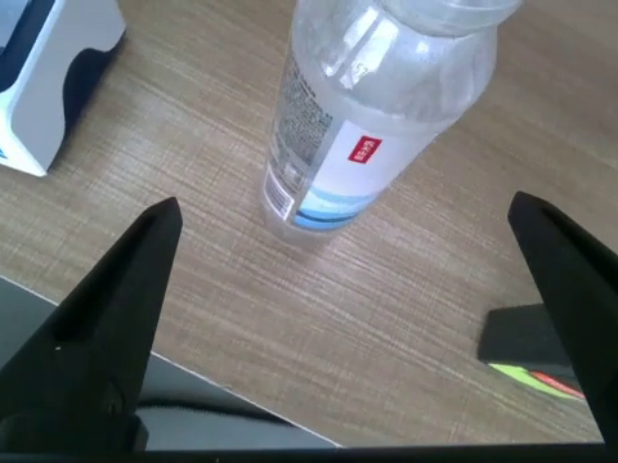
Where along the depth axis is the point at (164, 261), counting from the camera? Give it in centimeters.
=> approx. 11.0 cm
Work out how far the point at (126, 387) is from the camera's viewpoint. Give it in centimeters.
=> approx. 8.3 cm
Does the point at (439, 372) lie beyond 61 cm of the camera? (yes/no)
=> no
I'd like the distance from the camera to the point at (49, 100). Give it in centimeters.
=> approx. 20.9 cm
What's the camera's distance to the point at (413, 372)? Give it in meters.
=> approx. 0.252 m
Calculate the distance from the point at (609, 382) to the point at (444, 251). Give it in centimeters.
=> approx. 19.8 cm
